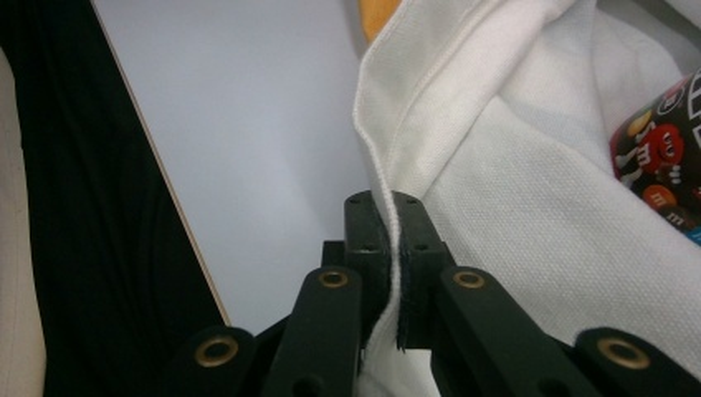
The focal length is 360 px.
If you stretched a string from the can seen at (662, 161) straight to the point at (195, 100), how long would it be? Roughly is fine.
7 in
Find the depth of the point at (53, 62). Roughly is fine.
10 in
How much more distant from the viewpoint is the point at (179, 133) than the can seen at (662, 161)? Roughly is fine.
1 in
